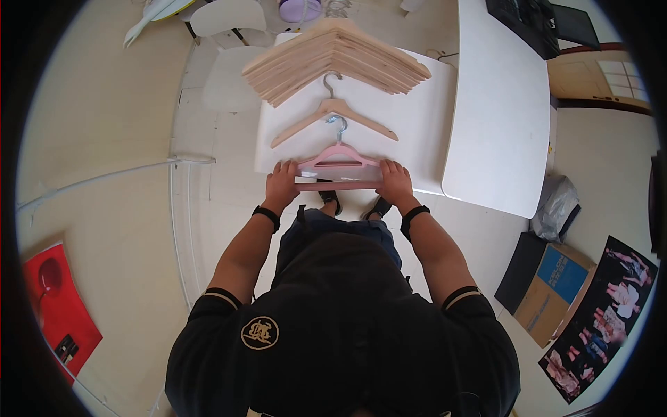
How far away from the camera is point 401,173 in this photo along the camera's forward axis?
22.96 inches

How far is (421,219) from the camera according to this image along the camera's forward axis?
0.456 meters

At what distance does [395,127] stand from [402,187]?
20.9 centimetres

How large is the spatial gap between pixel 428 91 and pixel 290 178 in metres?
0.534

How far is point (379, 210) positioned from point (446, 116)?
72.8 centimetres

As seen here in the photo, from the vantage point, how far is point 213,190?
4.173ft

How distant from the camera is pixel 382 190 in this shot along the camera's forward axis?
62.3 cm

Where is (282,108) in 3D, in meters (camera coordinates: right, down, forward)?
(-0.178, -0.292, 0.589)

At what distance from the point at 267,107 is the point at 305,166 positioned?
241 millimetres

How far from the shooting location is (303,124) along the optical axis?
1.846ft

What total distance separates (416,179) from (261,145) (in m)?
0.529

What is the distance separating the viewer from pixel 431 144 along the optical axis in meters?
0.672

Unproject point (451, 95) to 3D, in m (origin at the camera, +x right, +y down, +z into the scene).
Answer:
(0.413, -0.410, 0.649)

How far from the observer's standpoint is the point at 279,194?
519 millimetres

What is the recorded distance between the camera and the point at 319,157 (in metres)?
0.594

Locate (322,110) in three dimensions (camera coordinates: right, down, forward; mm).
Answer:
(-53, -268, 562)

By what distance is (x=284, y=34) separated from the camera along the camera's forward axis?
54.8cm
